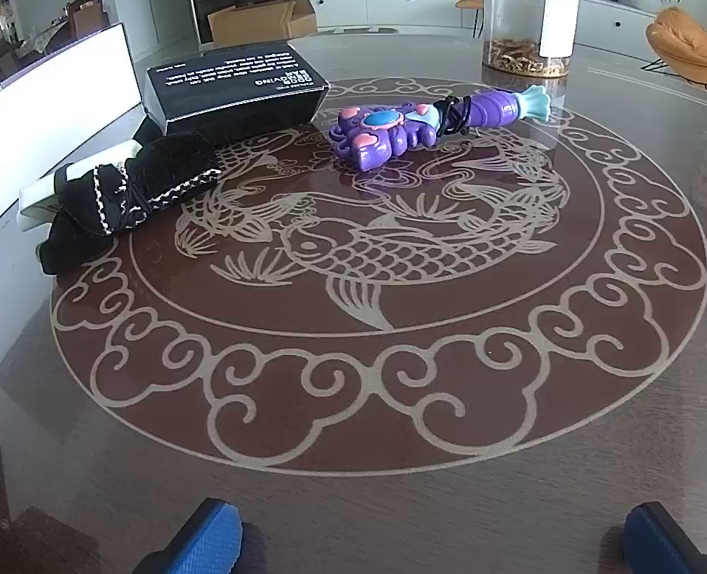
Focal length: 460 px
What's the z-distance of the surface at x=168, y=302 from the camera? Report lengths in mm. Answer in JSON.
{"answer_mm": 178}
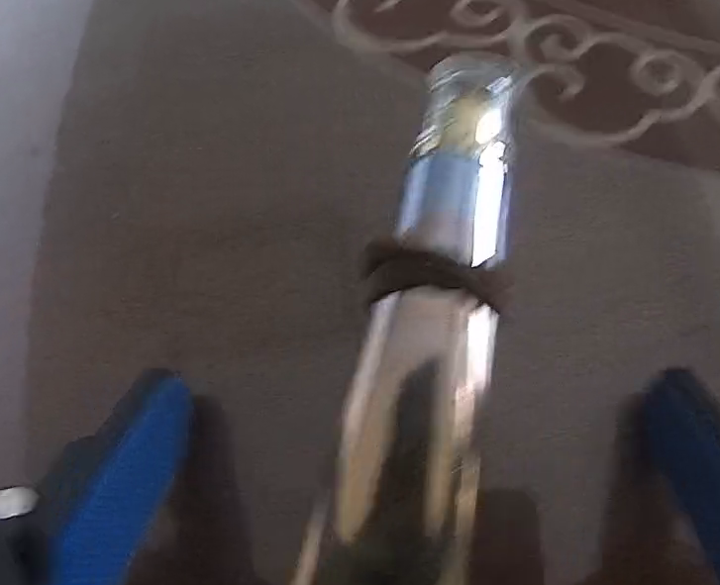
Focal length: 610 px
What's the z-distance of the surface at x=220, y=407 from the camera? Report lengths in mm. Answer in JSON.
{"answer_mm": 121}
